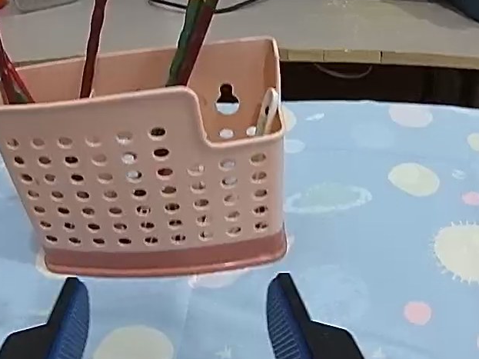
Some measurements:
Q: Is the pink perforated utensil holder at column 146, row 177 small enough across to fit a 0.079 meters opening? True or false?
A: false
